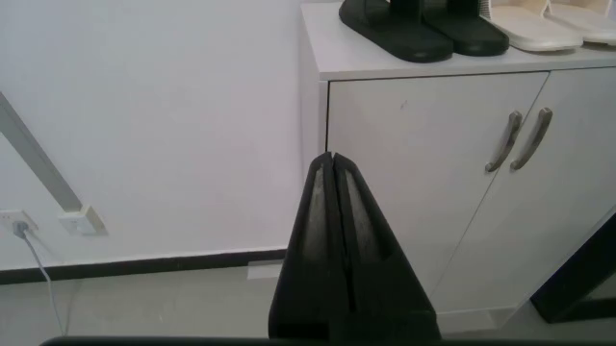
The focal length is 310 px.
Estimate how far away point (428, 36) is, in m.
0.370
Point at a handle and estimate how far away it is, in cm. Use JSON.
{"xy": [514, 124], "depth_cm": 40.4}
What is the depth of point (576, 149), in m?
0.463
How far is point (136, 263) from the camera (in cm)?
98.0
